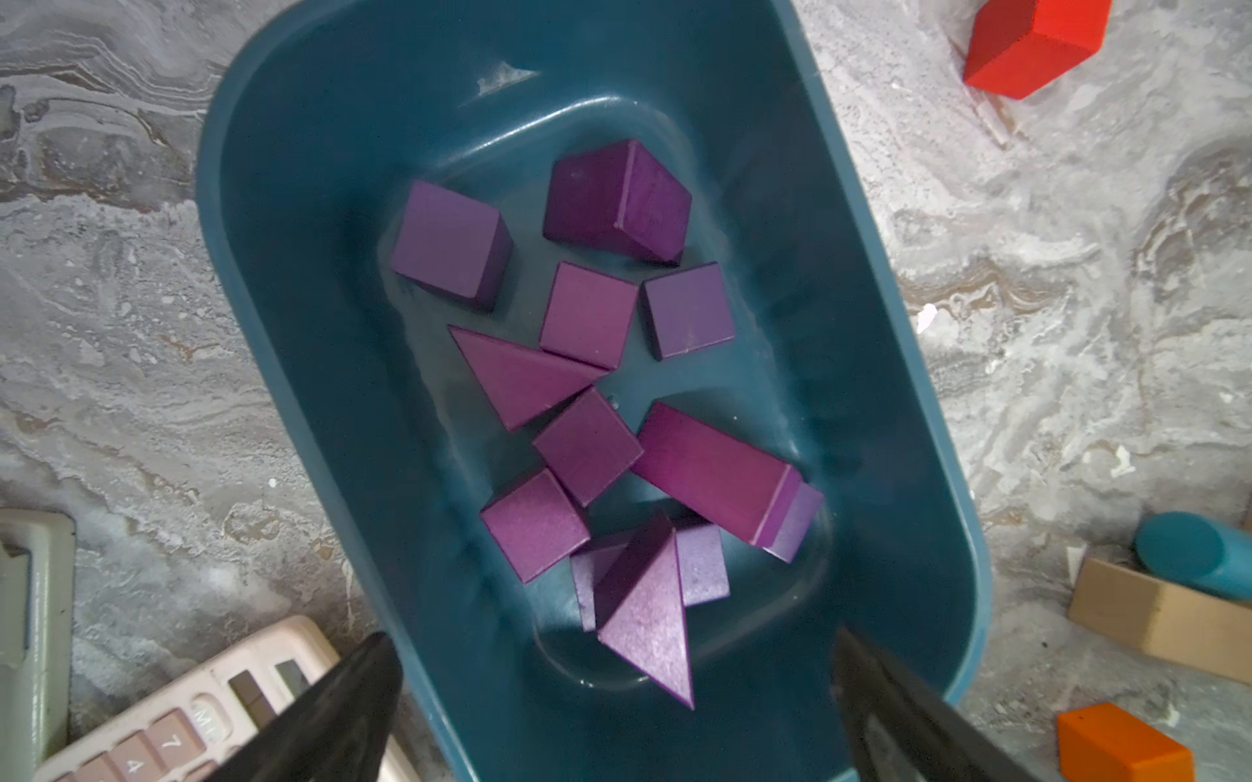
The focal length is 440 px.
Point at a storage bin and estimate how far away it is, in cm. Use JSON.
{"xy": [305, 270], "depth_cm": 13.4}
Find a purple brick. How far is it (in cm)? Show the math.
Position in the image: (449, 253)
Opposite edges: (436, 290), (471, 198)
Size in the image = √((471 - 436)² + (290 - 198)²) = 98 px
True size ≈ 3.1 cm
Depth = focal length · true size / size in the image = 440 · 3.1 / 98 = 13.9 cm
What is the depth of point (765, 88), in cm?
12.9
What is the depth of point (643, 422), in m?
0.181
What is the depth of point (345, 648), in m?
0.179
